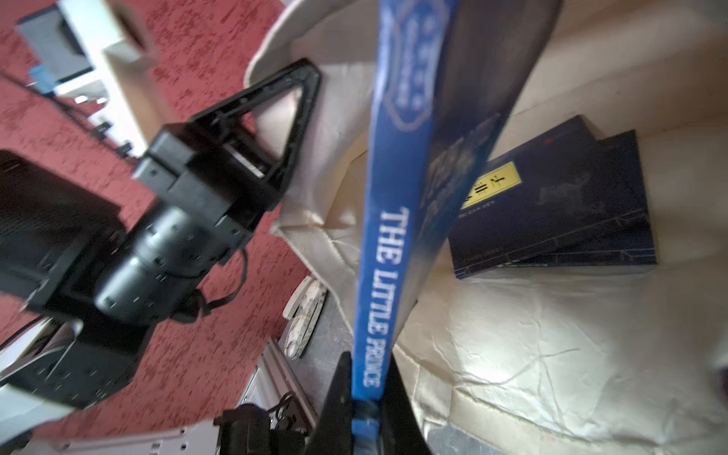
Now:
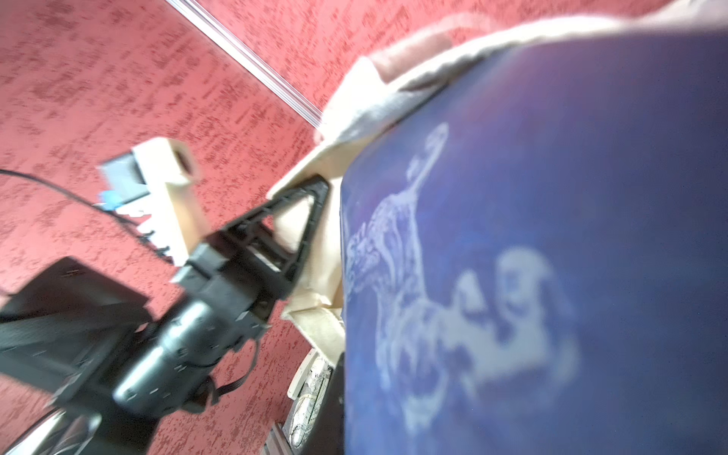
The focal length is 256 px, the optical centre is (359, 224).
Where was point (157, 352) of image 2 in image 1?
[133, 261]
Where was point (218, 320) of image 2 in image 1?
[197, 228]
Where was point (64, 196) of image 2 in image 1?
[26, 95]
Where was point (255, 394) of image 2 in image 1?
[252, 313]
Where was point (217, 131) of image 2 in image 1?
[198, 30]
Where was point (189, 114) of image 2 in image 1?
[163, 3]
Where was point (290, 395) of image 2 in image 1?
[285, 315]
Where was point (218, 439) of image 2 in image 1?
[219, 348]
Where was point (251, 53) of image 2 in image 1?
out of view
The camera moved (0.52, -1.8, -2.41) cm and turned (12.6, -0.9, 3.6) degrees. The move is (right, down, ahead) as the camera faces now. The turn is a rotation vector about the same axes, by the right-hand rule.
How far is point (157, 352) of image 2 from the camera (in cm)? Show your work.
Same point in image 1: (133, 261)
Lens distortion: small, but non-square pixels can throw off triangulation
Depth ≈ 18.0 cm
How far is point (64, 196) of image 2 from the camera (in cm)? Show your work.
Same point in image 1: (26, 95)
Lens distortion: small, but non-square pixels can throw off triangulation
Depth ≈ 49.2 cm
